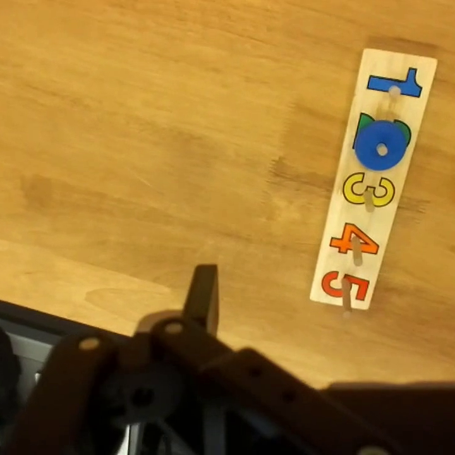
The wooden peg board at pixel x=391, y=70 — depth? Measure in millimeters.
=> 341 millimeters.
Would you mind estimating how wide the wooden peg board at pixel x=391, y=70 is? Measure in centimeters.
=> 5.4 centimeters.
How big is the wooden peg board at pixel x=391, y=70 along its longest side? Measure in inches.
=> 7.5 inches.
